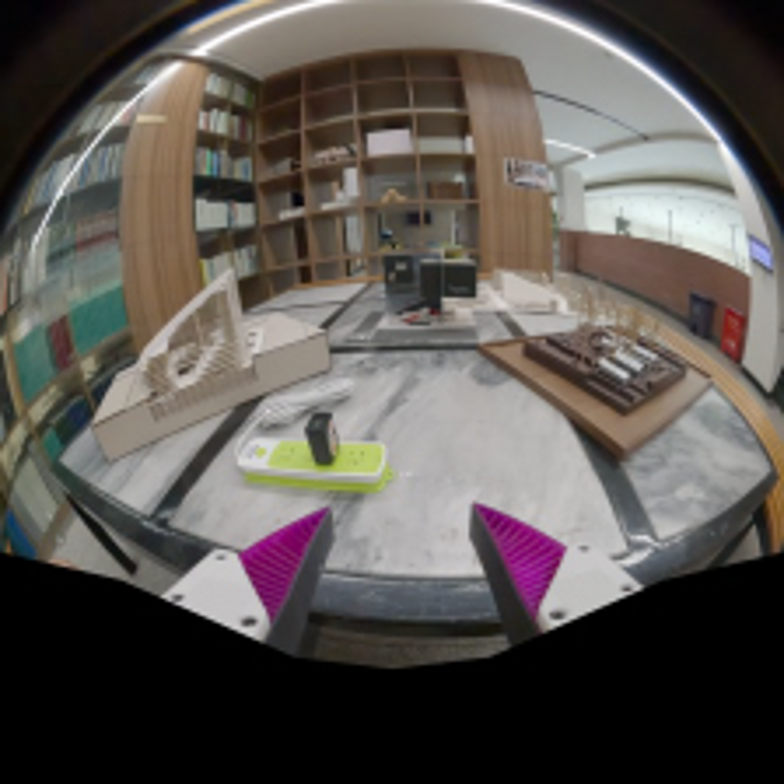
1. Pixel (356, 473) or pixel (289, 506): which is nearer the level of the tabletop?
pixel (289, 506)
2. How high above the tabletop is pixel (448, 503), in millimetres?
0
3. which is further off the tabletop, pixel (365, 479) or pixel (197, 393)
pixel (197, 393)
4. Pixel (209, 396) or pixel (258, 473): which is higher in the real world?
pixel (209, 396)
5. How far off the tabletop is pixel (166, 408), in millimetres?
54
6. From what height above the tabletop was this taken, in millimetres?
267
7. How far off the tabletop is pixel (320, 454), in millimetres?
46
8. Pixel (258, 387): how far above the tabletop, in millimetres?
21
